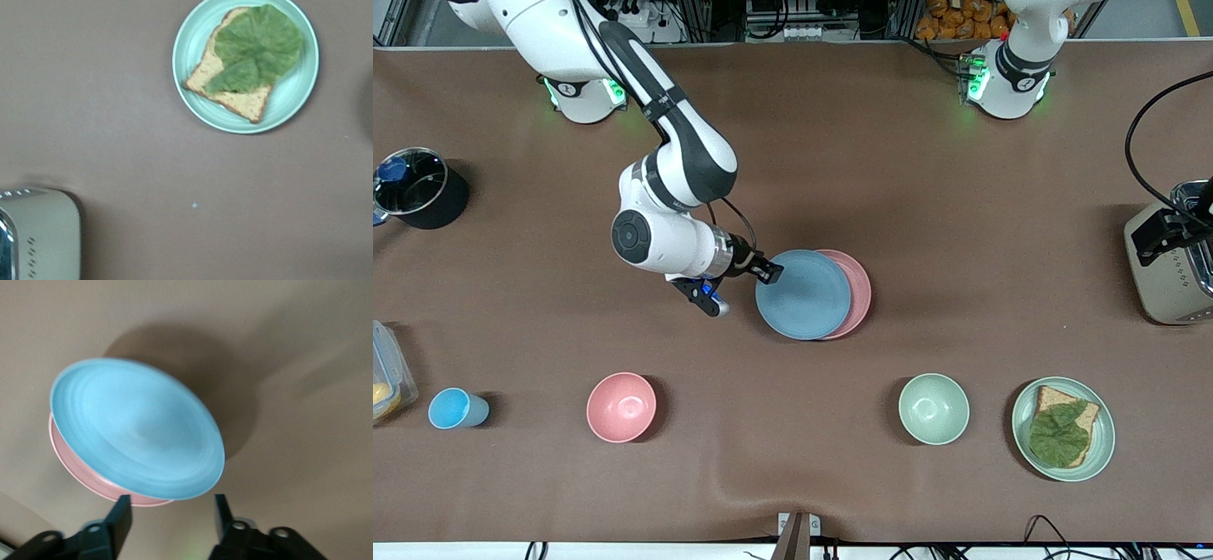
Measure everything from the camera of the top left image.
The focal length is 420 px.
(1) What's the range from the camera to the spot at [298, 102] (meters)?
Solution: 0.559
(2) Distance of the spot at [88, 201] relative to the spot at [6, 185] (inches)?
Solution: 5.3
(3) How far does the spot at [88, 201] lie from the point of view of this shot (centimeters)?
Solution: 63.0
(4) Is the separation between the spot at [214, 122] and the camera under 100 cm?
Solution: yes
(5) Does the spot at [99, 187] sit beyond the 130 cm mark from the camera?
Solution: no
